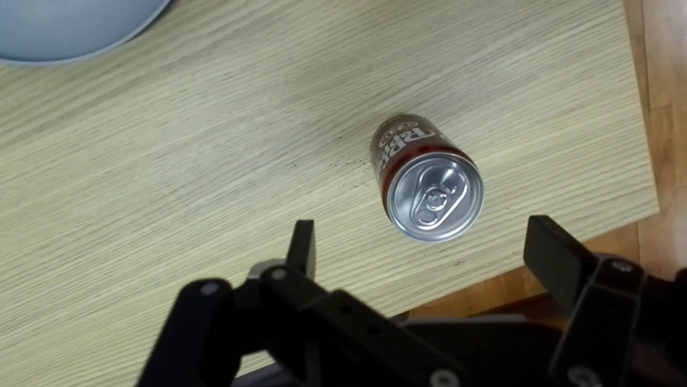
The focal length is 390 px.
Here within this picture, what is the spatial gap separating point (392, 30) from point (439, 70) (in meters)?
0.046

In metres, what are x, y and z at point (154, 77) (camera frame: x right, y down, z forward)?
(-0.144, -0.087, 0.295)

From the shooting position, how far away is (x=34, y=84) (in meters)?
0.296

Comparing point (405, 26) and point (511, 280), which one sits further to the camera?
point (511, 280)

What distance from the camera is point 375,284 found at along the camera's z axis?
14.32 inches

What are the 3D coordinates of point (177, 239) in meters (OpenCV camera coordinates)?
(-0.148, 0.040, 0.345)

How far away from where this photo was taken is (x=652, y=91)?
0.982 m

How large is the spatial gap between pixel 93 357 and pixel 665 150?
127.0 centimetres

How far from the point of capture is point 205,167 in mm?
322

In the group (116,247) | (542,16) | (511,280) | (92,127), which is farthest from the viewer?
(511,280)

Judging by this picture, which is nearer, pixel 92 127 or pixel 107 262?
pixel 92 127

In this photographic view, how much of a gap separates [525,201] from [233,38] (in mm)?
267

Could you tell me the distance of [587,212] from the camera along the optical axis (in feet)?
1.110

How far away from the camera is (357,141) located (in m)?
0.315

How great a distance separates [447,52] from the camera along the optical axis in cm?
29.1

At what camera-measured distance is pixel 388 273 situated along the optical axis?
0.360m

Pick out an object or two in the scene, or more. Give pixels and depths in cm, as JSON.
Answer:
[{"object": "dark red can", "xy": [415, 156], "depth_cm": 20.6}, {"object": "pale tabletop", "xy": [214, 162], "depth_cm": 32.0}, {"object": "gray plate", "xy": [69, 27], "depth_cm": 27.6}]

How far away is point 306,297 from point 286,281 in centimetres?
1.1
